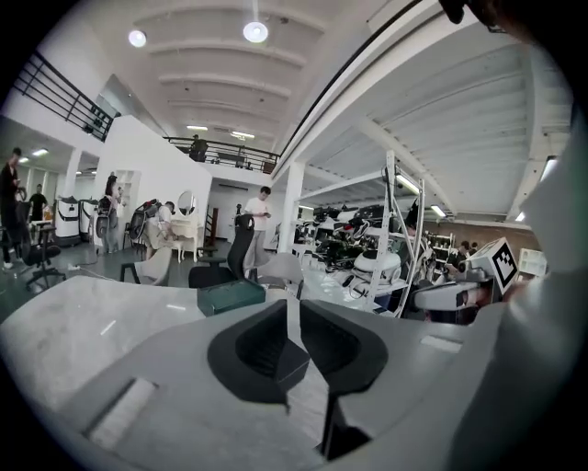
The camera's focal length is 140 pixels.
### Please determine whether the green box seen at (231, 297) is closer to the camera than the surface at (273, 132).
yep

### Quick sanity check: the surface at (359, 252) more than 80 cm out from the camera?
yep

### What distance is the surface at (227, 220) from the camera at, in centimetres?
540.4 cm

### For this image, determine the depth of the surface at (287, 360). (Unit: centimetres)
29.0 cm

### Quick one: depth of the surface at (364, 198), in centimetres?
170.8 cm

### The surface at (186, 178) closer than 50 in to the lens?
nope

